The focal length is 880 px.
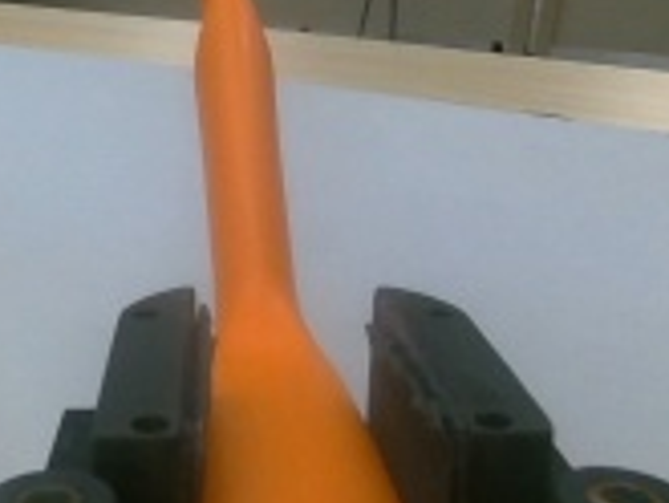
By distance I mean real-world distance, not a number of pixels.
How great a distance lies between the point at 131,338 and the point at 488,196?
224 millimetres

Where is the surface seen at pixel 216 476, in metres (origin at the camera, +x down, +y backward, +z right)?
(0.023, -0.090, -0.012)

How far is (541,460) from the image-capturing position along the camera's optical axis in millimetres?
78

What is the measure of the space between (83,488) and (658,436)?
0.181 meters

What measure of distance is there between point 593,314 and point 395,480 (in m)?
0.179

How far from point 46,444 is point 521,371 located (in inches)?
4.88

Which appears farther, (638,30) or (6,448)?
(638,30)

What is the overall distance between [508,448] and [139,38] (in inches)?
16.98

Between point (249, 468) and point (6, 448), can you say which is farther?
point (6, 448)

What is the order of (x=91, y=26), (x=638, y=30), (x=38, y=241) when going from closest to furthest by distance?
(x=38, y=241) < (x=91, y=26) < (x=638, y=30)

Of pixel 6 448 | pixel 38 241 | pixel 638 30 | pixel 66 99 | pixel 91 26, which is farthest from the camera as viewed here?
pixel 638 30

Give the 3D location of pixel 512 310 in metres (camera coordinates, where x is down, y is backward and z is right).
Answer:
(0.017, -0.258, 0.049)

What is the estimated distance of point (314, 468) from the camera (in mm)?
89

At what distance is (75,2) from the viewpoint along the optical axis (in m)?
1.565

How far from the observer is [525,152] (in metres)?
0.333

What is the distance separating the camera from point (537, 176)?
319mm

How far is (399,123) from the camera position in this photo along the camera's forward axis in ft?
1.150

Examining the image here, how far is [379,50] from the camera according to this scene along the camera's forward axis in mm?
463

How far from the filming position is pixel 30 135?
34.3 cm

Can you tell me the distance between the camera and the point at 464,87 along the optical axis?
1.395 feet

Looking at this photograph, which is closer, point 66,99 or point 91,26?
point 66,99

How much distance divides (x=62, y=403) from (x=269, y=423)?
0.144 meters

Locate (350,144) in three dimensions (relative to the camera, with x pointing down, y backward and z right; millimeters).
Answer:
(-40, -337, 5)
